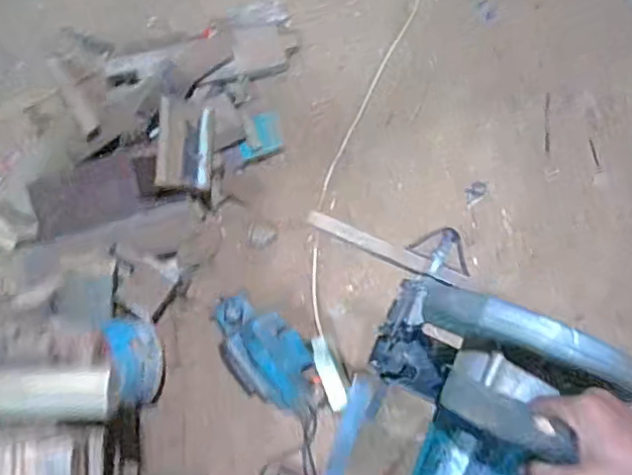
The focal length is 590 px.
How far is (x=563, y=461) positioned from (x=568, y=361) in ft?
0.260

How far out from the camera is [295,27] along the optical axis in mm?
1485

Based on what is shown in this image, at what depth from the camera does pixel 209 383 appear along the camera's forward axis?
4.258 feet

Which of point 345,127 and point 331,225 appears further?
point 345,127

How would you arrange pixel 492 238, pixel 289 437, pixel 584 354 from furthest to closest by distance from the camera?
pixel 492 238, pixel 289 437, pixel 584 354

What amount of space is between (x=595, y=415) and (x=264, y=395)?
2.948 ft

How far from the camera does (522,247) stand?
1418 mm

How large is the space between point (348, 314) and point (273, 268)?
20.4 centimetres

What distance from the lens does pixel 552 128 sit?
1.474 metres

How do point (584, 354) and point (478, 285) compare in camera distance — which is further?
point (478, 285)

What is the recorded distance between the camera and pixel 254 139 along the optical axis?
1376 mm

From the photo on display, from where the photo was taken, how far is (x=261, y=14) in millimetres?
1524

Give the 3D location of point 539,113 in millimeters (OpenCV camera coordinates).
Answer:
(555, -307, 1472)

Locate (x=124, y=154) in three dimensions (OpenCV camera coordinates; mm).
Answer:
(-464, -202, 1439)

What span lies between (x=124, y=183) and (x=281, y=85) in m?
0.455

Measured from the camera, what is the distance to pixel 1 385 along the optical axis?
634mm

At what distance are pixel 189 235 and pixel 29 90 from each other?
1.973ft

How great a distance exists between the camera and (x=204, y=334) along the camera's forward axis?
4.320ft

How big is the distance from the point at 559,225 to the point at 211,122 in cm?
87.9

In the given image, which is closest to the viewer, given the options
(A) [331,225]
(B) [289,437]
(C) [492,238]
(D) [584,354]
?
(D) [584,354]

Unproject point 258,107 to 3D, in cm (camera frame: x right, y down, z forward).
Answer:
(-13.2, -30.0, 137.3)

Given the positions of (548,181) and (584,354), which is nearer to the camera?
(584,354)

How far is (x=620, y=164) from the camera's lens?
4.803ft
